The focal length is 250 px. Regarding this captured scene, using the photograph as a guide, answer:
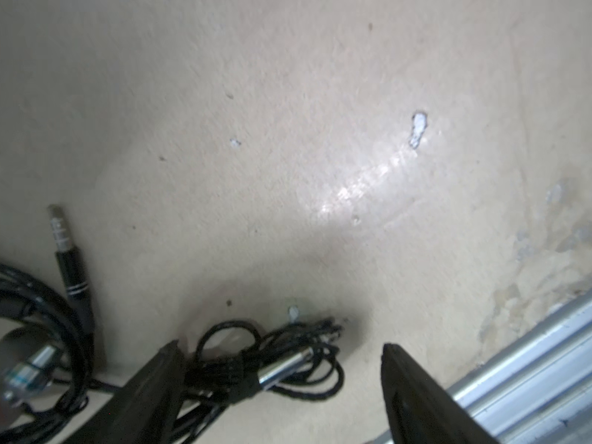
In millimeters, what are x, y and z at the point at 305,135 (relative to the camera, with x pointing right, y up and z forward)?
(3, 26, 80)

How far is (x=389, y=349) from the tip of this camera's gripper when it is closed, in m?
0.040

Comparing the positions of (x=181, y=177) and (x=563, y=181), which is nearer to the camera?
(x=181, y=177)

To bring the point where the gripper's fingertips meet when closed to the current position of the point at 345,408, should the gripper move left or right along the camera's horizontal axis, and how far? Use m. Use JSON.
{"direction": "right", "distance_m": 0.026}

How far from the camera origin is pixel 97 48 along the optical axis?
6.5cm

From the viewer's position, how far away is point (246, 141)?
78mm

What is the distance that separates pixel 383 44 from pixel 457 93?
3.0 cm

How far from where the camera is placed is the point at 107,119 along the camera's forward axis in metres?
0.070

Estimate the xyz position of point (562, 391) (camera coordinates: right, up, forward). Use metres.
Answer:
(0.131, -0.078, 0.131)

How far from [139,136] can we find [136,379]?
0.223 ft

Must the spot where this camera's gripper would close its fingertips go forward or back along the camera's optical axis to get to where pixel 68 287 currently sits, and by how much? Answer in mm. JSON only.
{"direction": "back", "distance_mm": 17}

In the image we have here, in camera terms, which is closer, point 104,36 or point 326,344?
point 104,36

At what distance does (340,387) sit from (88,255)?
0.358 feet

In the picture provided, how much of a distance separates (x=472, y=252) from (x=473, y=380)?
6.3 centimetres

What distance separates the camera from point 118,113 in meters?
0.070

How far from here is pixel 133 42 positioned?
0.066 m

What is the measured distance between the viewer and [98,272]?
0.268 ft

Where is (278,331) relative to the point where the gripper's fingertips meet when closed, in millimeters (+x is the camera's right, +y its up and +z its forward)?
(-3, 8, 2)

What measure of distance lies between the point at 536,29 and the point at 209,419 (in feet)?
0.574

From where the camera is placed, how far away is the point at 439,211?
9.5cm

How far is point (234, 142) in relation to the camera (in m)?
0.077

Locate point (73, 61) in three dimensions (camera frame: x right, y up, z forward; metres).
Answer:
(-0.062, 0.042, 0.065)

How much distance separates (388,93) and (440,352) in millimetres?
104

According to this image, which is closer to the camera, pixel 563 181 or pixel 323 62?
pixel 323 62

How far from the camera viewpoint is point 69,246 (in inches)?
3.06
